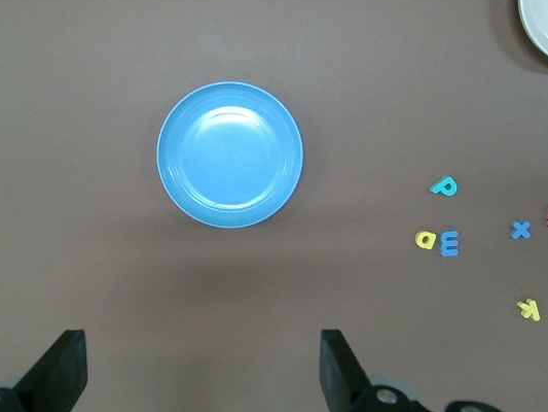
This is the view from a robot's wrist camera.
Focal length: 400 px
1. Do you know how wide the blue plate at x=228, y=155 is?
7.8 in
